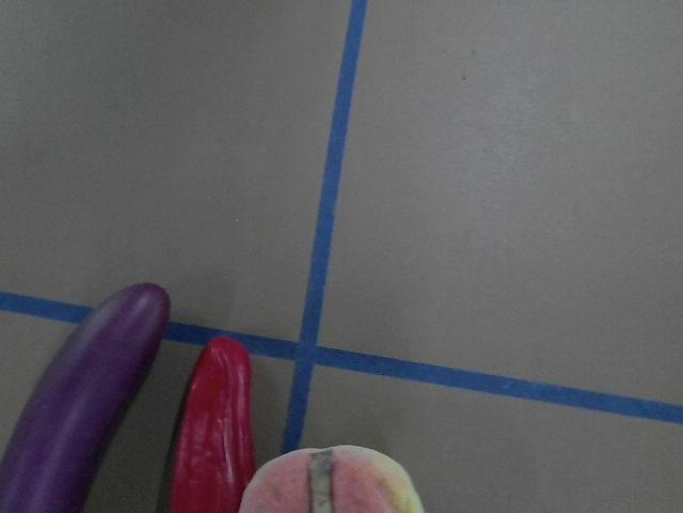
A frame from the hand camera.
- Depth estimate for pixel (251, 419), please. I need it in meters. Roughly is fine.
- I'd estimate 0.26 m.
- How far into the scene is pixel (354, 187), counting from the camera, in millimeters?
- I'd say 293 mm.
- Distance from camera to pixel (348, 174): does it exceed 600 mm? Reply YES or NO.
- NO
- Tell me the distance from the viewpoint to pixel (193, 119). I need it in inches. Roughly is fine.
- 12 in from the camera.
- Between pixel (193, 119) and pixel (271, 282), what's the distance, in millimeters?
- About 113 mm.
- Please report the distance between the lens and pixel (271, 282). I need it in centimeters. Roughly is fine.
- 28 cm or so.
